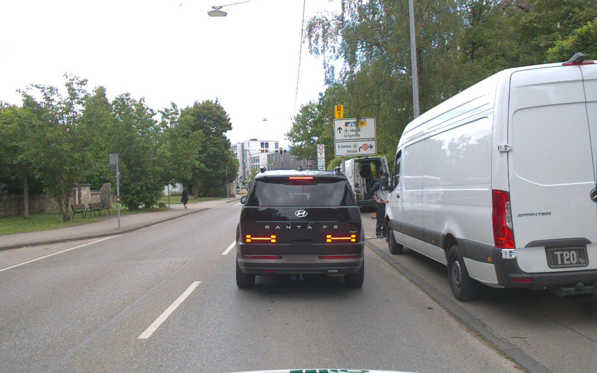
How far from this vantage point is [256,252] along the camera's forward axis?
6686mm

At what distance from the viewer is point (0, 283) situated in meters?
9.07

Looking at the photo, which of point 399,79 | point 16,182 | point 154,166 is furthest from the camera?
point 154,166

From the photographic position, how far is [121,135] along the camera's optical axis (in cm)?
3211

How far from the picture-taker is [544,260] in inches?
198

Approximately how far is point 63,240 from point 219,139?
43.7 m

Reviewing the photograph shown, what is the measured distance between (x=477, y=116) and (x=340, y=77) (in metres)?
20.7

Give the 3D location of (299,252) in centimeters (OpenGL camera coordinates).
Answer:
(-5, -87, -666)

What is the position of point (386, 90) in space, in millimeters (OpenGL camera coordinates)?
(3561, 3778, -21366)

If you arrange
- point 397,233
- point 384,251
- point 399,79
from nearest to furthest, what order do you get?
point 397,233, point 384,251, point 399,79

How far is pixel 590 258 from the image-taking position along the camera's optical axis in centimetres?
502

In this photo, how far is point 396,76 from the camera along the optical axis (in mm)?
20121

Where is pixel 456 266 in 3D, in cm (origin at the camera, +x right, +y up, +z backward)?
(205, -106, -672)

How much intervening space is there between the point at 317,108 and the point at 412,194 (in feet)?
191

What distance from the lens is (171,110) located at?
117 feet

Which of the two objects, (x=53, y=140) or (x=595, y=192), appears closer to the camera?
(x=595, y=192)

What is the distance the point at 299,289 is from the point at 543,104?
143 inches

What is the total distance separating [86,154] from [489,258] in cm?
2075

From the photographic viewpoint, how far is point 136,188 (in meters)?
33.4

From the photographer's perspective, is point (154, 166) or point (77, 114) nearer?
point (77, 114)

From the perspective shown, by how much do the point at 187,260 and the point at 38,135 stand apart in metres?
16.3

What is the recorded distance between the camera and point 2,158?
80.0 feet

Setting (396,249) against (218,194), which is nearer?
(396,249)
